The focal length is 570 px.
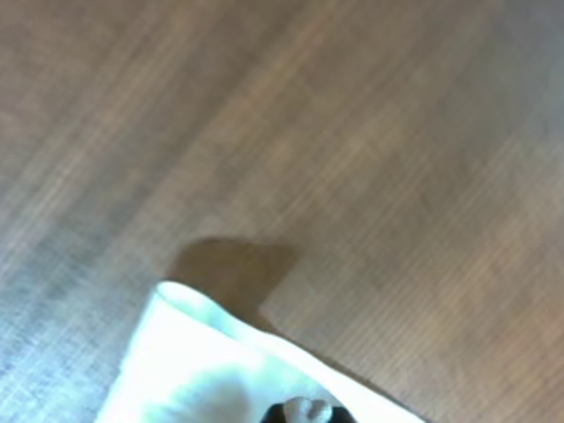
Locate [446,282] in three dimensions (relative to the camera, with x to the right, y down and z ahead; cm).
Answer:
(4.6, 2.0, 15.7)

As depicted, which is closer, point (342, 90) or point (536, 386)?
point (342, 90)

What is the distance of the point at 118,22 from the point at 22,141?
3.8 centimetres

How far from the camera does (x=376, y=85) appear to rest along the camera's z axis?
0.142 metres

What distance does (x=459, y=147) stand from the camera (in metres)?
0.146

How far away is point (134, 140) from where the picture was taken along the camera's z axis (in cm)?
14.5

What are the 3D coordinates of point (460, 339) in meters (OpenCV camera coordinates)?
(0.052, 0.037, 0.162)

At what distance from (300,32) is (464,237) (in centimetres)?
6.9

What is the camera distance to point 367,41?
0.139 m

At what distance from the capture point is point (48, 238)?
0.499 ft

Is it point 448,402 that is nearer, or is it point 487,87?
point 487,87

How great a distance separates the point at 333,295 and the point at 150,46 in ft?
0.261

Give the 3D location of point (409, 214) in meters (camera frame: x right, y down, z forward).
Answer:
(0.034, 0.001, 0.151)

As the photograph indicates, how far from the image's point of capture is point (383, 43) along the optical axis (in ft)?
0.456

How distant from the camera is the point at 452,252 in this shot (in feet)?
0.507

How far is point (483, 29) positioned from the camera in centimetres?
13.8

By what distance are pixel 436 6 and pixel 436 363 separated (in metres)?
0.099

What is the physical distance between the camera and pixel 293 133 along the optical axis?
145 mm

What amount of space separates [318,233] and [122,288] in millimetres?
55

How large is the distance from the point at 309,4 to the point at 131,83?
4.7 cm

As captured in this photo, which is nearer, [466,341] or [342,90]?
[342,90]
